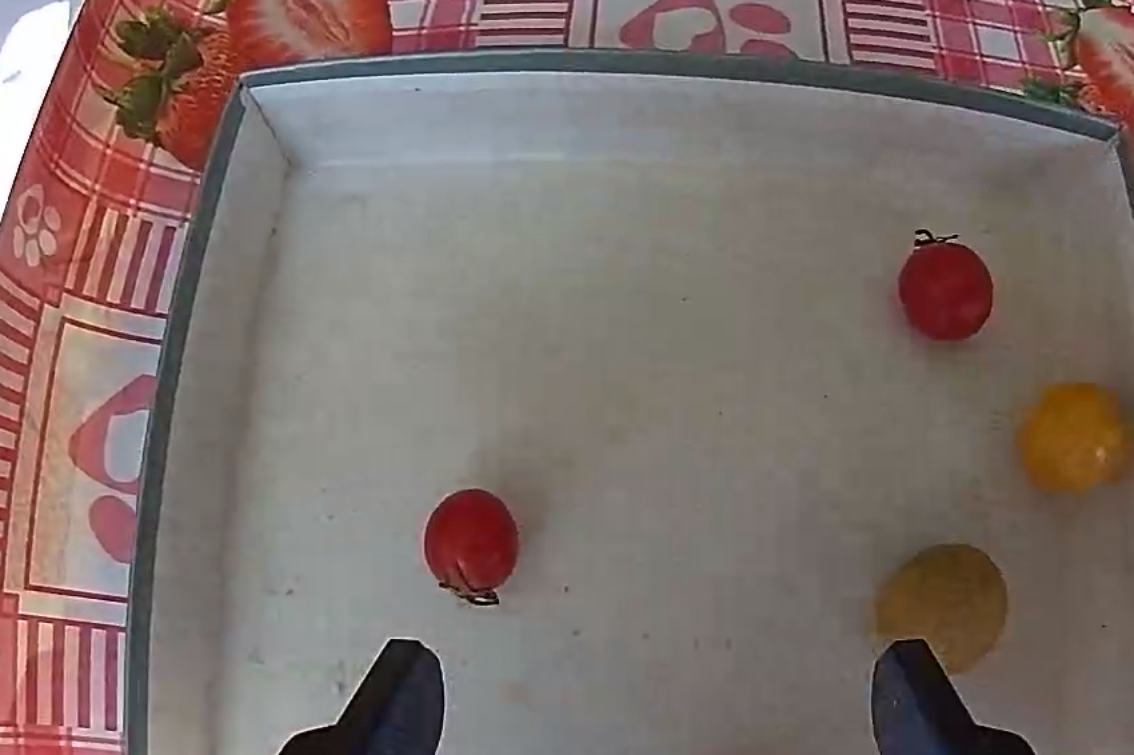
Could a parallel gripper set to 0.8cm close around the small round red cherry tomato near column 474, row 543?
no
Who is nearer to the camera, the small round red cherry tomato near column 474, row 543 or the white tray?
the small round red cherry tomato
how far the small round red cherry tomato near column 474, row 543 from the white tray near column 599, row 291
6.4cm
